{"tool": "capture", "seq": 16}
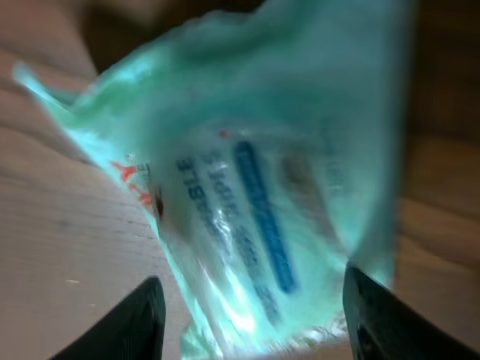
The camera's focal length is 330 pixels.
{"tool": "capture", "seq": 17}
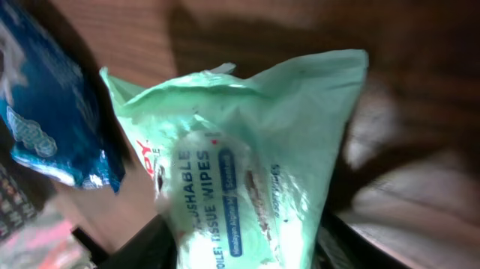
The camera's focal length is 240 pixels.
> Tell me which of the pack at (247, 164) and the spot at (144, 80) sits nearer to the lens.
The pack at (247, 164)
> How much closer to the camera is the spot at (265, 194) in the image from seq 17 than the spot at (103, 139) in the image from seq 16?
3.1 cm
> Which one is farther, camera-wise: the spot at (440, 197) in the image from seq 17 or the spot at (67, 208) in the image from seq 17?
The spot at (67, 208) in the image from seq 17
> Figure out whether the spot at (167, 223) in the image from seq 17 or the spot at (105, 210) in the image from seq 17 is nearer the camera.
The spot at (167, 223) in the image from seq 17
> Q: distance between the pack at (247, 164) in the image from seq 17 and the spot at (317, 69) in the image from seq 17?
3.0 cm
